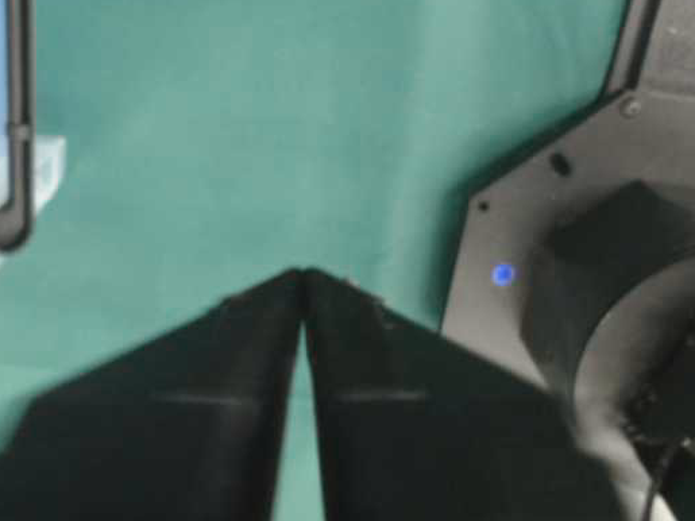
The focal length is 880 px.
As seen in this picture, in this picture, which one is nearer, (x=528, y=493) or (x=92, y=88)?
(x=528, y=493)

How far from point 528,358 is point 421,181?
0.352 feet

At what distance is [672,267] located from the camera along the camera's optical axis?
353 mm

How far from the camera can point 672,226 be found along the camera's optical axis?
0.37m

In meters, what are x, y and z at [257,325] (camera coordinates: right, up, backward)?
(-0.012, -0.009, -0.116)

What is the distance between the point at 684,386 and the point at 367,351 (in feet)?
0.96

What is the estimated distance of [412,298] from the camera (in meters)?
0.45

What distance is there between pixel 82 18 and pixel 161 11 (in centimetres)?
3.5

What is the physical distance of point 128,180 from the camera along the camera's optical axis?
0.42 m

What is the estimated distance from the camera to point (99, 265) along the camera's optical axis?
0.44m

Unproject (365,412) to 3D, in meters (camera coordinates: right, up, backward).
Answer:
(0.002, -0.016, -0.090)

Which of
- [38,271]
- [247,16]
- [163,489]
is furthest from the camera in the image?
[38,271]

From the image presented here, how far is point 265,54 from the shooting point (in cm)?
40.1

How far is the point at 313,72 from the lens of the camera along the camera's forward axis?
15.97 inches

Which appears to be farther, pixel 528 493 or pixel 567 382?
pixel 567 382

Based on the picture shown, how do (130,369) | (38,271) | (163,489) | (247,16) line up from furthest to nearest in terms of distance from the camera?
(38,271), (247,16), (130,369), (163,489)

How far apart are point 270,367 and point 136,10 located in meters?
0.32

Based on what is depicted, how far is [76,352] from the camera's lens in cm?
45.6

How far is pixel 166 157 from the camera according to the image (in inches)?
16.43

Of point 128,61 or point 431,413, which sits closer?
point 431,413

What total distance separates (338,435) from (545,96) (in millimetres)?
340

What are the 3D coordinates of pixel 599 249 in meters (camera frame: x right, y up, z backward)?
(0.118, 0.005, -0.415)
